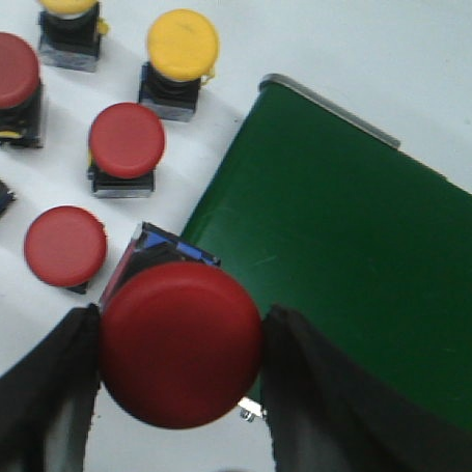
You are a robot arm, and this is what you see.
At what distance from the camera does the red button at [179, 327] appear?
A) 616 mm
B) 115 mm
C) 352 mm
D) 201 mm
B
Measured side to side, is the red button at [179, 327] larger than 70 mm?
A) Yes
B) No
B
